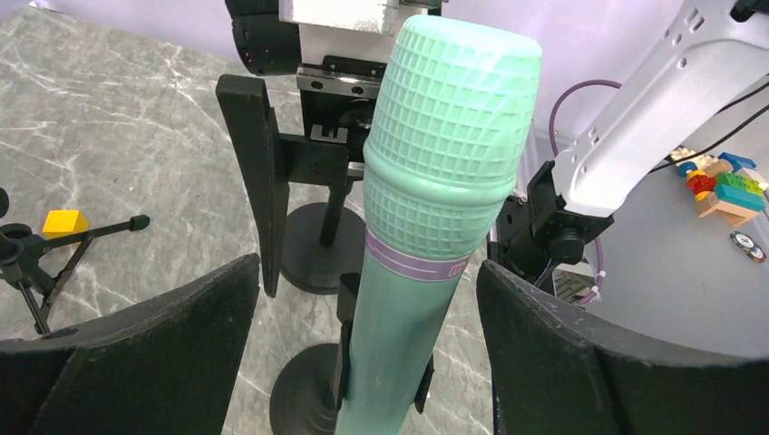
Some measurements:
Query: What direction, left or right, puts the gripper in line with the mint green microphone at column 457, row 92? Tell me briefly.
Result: My answer: right.
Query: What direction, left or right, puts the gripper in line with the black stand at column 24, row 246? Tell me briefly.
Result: My answer: left.
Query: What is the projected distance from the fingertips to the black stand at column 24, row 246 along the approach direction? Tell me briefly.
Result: 9.0 cm from the fingertips.
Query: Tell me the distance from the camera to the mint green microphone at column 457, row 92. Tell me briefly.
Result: Approximately 9.0 cm.
